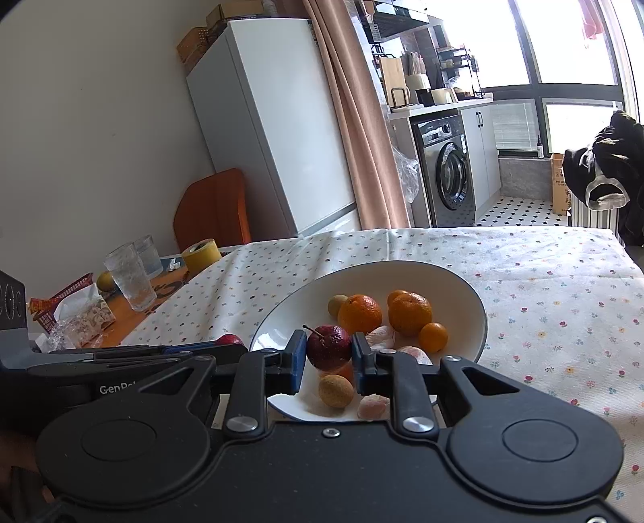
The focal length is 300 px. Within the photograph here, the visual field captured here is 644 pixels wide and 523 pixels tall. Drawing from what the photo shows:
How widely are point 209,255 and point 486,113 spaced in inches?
95.85

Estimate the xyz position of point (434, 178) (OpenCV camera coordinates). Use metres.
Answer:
(0.603, -0.505, 1.620)

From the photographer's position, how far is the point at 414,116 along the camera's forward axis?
1.47 m

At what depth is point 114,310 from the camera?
1.827 feet

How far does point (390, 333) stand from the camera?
24.8cm

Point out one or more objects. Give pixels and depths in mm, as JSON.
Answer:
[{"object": "red apple", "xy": [329, 347], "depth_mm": 124}]

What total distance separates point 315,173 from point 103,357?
105.5 cm

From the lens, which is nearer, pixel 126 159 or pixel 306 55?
pixel 306 55

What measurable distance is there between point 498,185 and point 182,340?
269.1cm

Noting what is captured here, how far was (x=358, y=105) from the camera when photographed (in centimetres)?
112.8

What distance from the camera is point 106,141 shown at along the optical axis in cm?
98.4

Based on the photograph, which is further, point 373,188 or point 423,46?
point 423,46

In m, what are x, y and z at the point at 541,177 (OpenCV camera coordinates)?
(1.789, -0.746, 2.011)

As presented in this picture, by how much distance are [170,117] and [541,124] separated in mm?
2698

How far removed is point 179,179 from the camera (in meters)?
1.27

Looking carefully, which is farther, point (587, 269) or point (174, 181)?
point (174, 181)

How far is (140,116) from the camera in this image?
42.05 inches

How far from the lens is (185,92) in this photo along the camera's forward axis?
117.6cm
